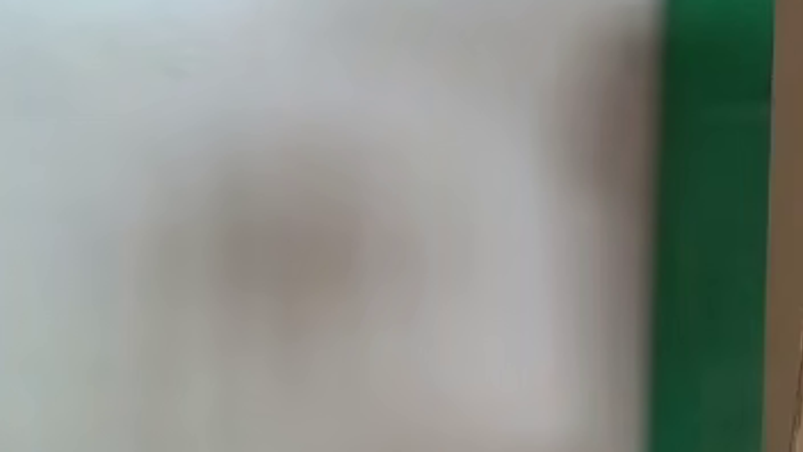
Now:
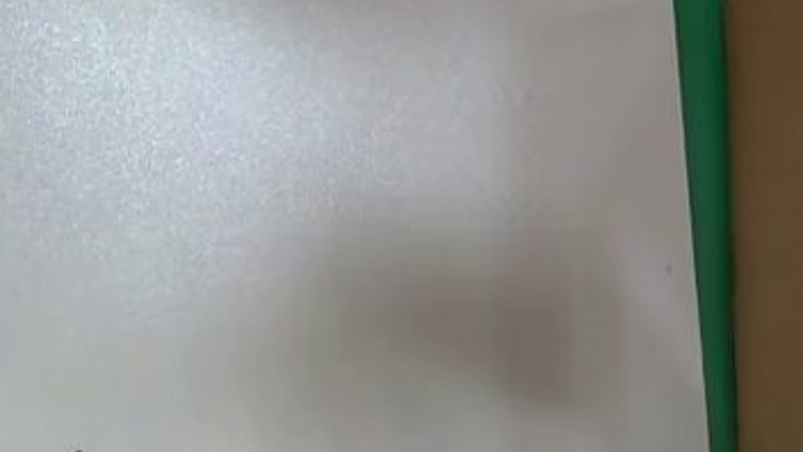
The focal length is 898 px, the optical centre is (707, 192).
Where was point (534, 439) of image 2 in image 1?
[527, 136]
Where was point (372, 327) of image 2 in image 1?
[415, 21]
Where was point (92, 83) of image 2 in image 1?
out of view
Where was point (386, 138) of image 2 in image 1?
out of view
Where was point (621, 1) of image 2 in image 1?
out of view
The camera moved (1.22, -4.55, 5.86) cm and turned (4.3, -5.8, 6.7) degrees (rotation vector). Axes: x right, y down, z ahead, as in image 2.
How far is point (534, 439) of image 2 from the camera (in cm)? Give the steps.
Same point in image 1: (527, 136)
Lens distortion: small
Corrected for the turn = (527, 136) rotated by (-4.3, 5.8, -6.7) degrees = (619, 219)
Shift in y = 219 - 439 = -220 px
Pixels from centre = 219 - 192 = 27 px
Depth = (focal length * move down - pixels from centre * move ahead) / shift = (898 * (-4.55) - 27 * 5.86) / (-220) = (-4085.9 - 158.22) / (-220) = -4244.12 / (-220) = 19.3 cm
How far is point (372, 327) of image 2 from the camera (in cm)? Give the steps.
Same point in image 1: (415, 21)
Lens distortion: small
Corrected for the turn = (415, 21) rotated by (-4.3, 5.8, -6.7) degrees = (502, 122)
Shift in y = 122 - 327 = -205 px
Pixels from centre = 122 - 192 = -70 px
Depth = (focal length * move down - pixels from centre * move ahead) / shift = (898 * (-4.55) - (-70) * 5.86) / (-205) = (-4085.9 - (-410.2)) / (-205) = -3675.7 / (-205) = 17.9 cm
